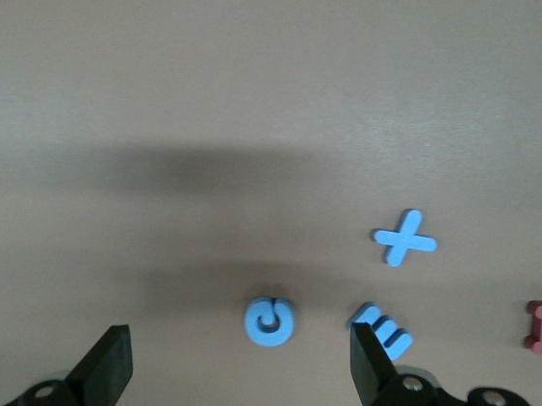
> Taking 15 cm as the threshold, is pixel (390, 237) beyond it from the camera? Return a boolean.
true
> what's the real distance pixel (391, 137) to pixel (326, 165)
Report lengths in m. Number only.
0.04
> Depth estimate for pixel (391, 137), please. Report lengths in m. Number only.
0.23
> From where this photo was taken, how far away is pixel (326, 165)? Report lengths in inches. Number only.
9
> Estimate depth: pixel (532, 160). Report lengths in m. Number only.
0.22
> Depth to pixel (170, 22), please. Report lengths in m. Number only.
0.22
